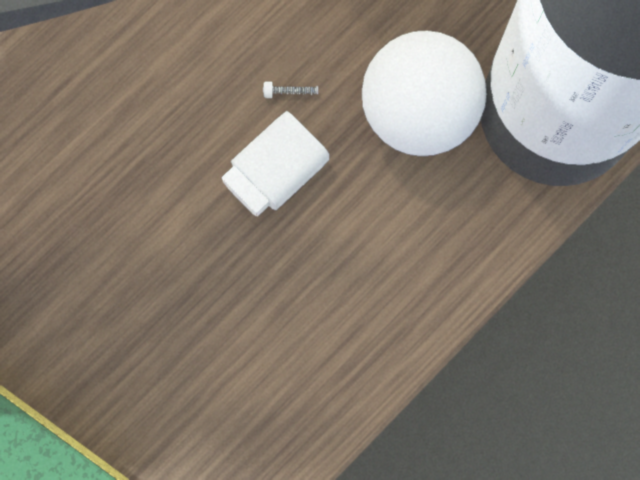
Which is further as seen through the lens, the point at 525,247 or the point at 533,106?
the point at 525,247

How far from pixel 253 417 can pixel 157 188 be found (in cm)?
11.9

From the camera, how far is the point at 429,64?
0.478 meters

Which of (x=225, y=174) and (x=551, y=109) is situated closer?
(x=551, y=109)

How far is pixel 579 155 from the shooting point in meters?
0.472

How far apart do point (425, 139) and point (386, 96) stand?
0.026m

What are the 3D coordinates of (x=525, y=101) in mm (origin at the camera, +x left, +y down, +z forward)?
(-84, -57, 448)

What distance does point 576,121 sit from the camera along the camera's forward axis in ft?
1.416

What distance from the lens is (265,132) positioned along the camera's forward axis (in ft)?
1.686

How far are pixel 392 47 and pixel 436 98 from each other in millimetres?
33

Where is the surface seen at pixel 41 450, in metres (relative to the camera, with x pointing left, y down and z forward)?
(0.120, 0.091, 0.473)

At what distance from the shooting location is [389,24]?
542 millimetres

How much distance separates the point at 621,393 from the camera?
113.3 centimetres

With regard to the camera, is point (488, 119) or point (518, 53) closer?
point (518, 53)

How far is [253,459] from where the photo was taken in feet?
1.645

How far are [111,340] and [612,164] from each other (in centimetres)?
24.7

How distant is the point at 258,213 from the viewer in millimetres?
513

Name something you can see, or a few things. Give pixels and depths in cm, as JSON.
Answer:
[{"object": "ball", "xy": [424, 93], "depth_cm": 47.7}, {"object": "bolt", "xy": [273, 89], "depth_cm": 53.1}]
